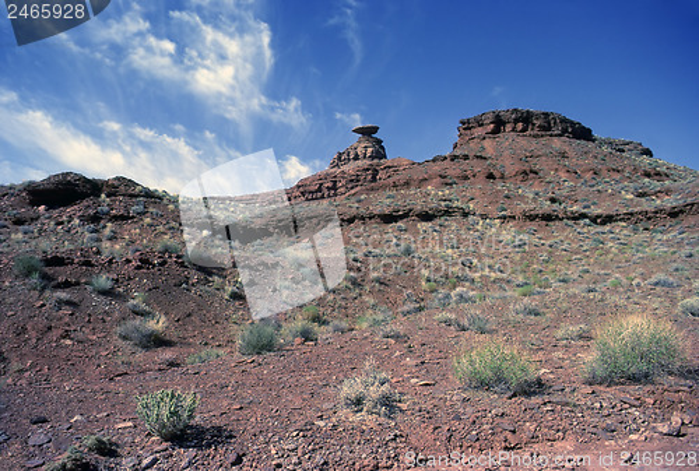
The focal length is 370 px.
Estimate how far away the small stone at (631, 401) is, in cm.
429.7
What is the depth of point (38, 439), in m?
4.21
